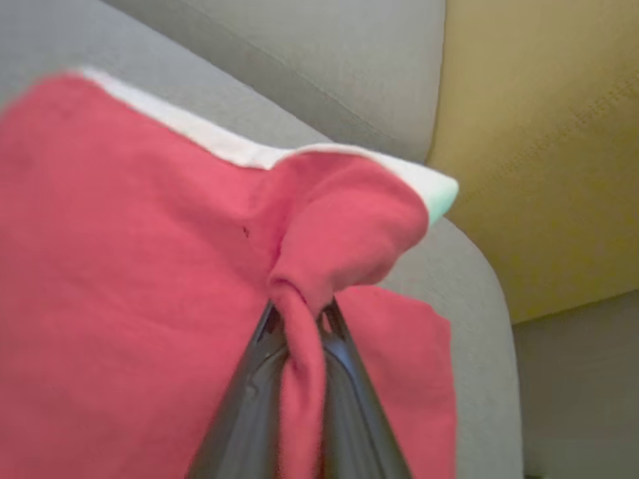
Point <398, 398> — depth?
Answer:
8.0 inches
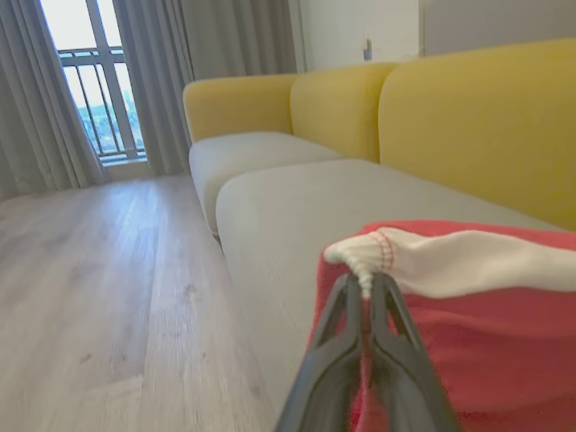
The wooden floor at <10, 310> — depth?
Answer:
56.0 inches
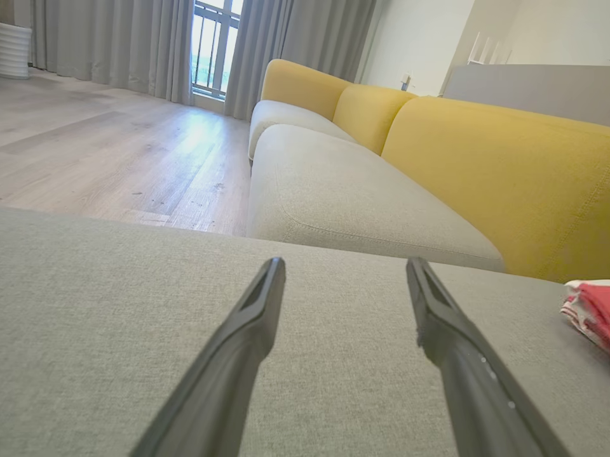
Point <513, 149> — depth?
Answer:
30.1 inches
